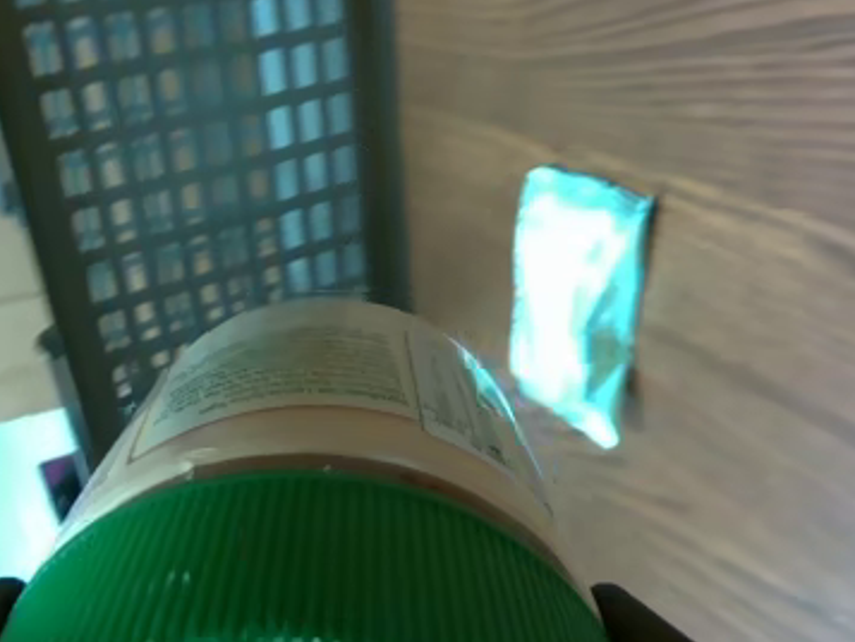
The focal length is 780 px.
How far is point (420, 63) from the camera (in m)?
0.519
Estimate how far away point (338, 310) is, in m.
0.123
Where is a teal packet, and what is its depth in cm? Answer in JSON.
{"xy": [580, 223], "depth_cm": 37.5}
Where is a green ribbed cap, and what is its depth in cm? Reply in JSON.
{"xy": [293, 619], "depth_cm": 5.9}
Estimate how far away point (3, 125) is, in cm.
43.2
